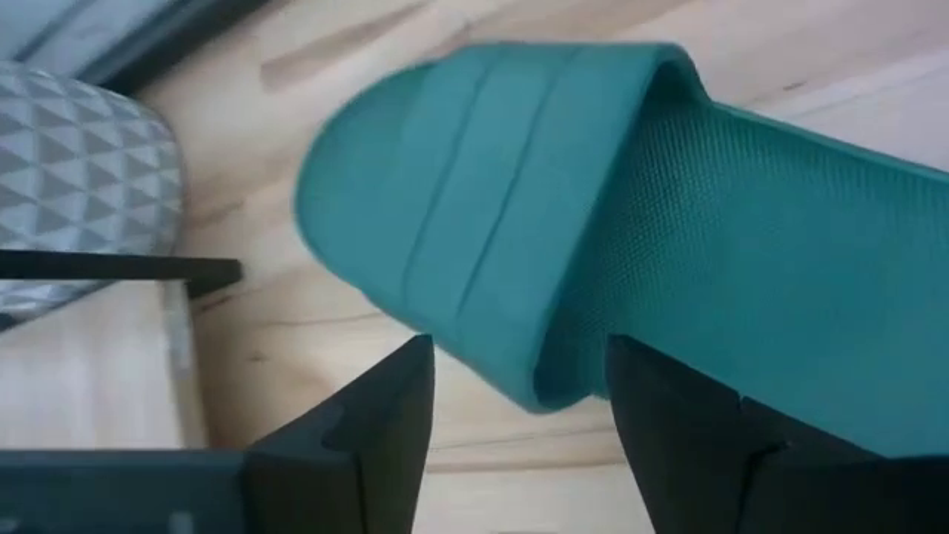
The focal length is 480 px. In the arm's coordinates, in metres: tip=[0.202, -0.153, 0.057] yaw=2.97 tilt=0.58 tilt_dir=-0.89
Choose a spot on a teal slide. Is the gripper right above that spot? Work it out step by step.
Teal slide: at (552, 205)
Going straight down, the gripper lands at: (544, 341)
Offset right in the picture ≈ 0.001 m
Offset up in the picture ≈ 0.035 m
Picture right, in the arm's axes = (cos(yaw), sin(yaw)) = (cos(2.97), sin(2.97)) = (-0.985, 0.171)
Picture up, in the arm's axes = (-sin(yaw), cos(yaw)) = (-0.171, -0.985)
Move = offset right · picture right + offset up · picture up = 0.001 · (-0.985, 0.171) + 0.035 · (-0.171, -0.985) = (-0.007, -0.034) m
Target = tip + move = (0.202, -0.153) + (-0.007, -0.034) = (0.195, -0.187) m
Length of the move = √((-0.007)² + (-0.034)²) = 0.035 m
Lined up (within 0.02 m)? 0.035 ≥ 0.02, so no
